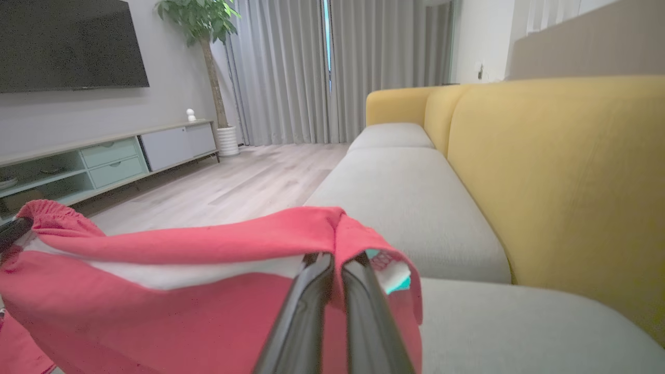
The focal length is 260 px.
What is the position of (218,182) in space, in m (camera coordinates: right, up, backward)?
(-1.032, 0.229, -2.301)

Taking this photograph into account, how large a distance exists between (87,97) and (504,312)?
9.433ft

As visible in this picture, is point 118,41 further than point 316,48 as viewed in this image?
No

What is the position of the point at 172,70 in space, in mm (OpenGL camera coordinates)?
(-1720, 1472, -2685)

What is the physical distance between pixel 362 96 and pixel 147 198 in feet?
8.768

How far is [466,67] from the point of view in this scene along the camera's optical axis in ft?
7.291

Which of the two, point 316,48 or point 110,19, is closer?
point 110,19

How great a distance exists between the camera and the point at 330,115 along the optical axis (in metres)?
3.514

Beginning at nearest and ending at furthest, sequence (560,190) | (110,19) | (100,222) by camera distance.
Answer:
1. (560,190)
2. (100,222)
3. (110,19)

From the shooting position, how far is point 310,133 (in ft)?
12.088

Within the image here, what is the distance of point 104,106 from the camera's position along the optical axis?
206.8 centimetres

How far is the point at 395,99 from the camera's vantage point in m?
2.506

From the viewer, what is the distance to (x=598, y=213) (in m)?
0.414

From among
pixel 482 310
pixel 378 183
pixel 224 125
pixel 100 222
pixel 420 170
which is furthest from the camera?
pixel 224 125

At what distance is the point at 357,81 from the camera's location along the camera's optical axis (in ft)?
10.786

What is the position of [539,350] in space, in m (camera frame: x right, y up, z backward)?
(0.262, -0.181, -0.316)

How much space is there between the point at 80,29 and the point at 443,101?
2642 millimetres

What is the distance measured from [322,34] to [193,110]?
1.825m

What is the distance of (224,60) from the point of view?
3.465m

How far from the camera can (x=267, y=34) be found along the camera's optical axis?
3291mm

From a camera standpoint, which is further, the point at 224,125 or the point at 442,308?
the point at 224,125

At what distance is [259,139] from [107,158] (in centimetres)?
222.2

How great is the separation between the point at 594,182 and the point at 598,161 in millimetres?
35
